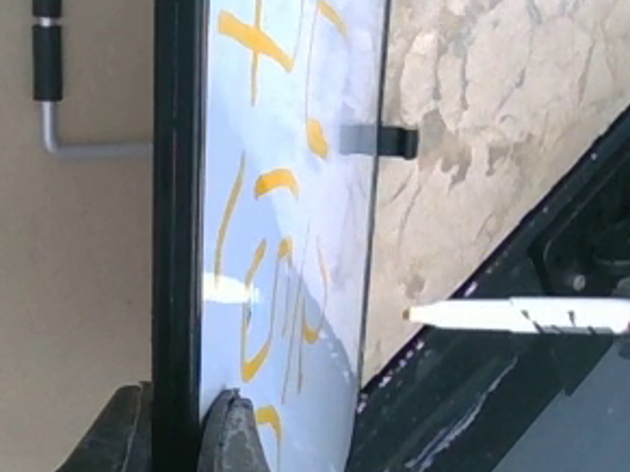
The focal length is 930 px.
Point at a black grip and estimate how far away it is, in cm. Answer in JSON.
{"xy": [46, 33], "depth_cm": 32.6}
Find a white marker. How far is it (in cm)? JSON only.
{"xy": [550, 315], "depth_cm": 26.4}
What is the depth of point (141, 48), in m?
0.350
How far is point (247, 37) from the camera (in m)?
0.134
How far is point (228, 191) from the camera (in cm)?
13.2
